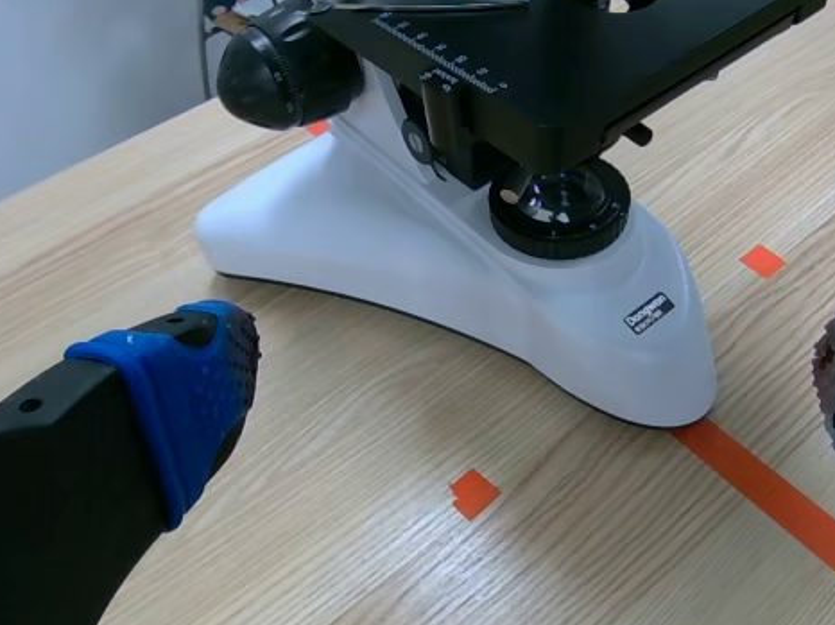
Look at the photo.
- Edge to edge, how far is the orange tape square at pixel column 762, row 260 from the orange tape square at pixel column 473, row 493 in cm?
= 20
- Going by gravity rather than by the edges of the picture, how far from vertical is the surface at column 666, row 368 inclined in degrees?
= 35
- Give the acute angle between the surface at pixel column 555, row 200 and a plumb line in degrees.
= 71
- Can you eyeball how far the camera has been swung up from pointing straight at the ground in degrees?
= 41
